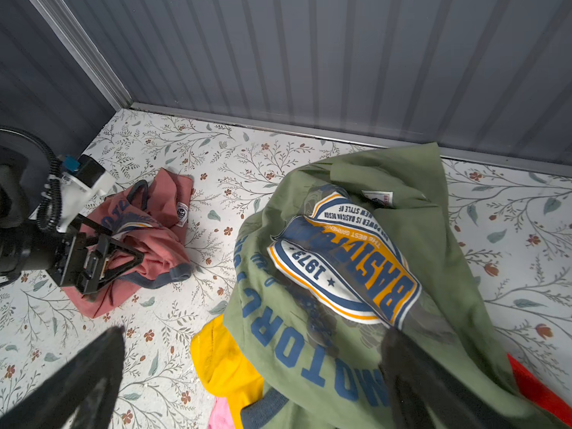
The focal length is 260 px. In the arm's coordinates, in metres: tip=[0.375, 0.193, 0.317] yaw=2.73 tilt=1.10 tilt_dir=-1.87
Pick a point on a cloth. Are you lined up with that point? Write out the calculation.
Cloth: at (306, 332)
Where the gripper would land if lowered straight down: (290, 368)
Gap right in the picture ≈ 0.016 m
Gap up in the picture ≈ 0.023 m
Picture right, in the arm's axes = (cos(yaw), sin(yaw)) = (cos(2.73), sin(2.73)) = (-0.916, 0.400)
Picture up, in the arm's axes = (-sin(yaw), cos(yaw)) = (-0.400, -0.916)
Move = gap right * picture right + gap up * picture up = 0.016 * (-0.916, 0.400) + 0.023 * (-0.400, -0.916) = (-0.024, -0.015) m
New position = tip + move = (0.375, 0.193) + (-0.024, -0.015) = (0.351, 0.178) m
Distance to move = sqrt((-0.024)^2 + (-0.015)^2) = 0.028 m
Lined up (within 0.02 m)? 0.028 >= 0.02, so no
